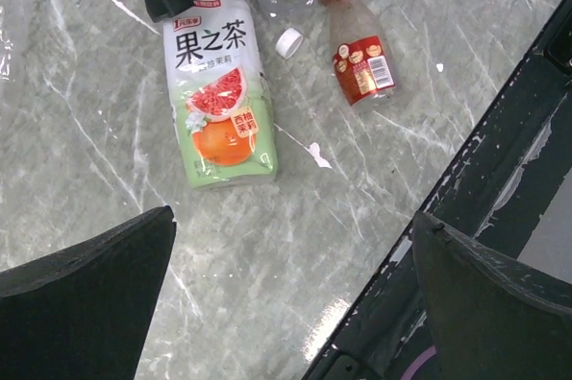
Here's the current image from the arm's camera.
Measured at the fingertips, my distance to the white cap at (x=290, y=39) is 313 millimeters.
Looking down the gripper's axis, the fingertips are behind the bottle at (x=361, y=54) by 266 millimeters.
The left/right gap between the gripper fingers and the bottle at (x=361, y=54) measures 56 millimeters to the right.
